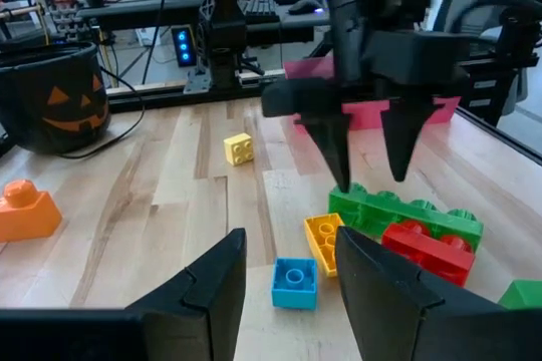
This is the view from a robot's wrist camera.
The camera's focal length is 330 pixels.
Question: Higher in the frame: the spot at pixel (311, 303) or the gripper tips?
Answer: the gripper tips

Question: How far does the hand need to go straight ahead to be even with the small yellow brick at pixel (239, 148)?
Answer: ~31.4 centimetres

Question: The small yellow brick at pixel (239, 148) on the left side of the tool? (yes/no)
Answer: yes

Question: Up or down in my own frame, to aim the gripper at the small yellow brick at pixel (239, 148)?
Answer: down

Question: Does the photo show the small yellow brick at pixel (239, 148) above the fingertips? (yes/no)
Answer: yes

